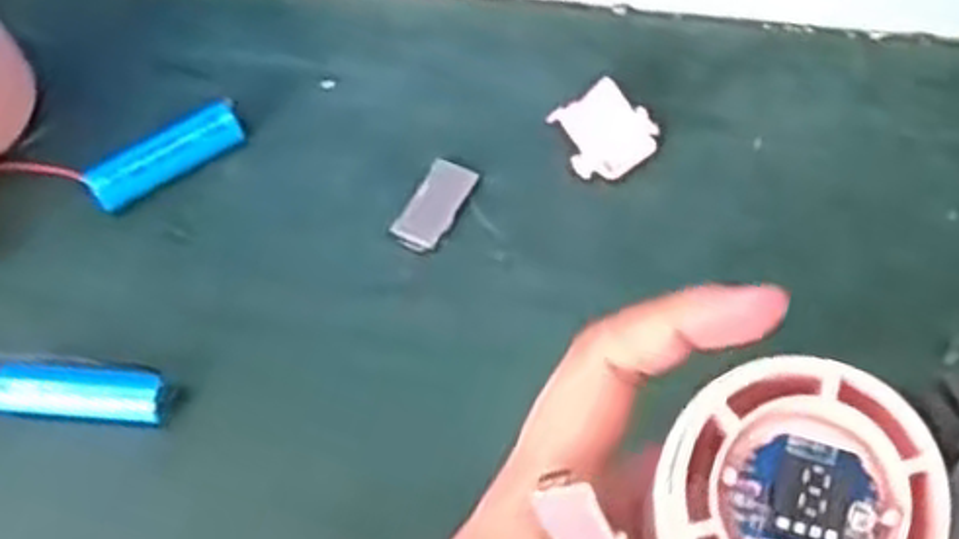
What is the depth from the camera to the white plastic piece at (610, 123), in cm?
40.1
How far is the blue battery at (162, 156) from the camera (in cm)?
39.5
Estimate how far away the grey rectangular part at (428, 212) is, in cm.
39.3
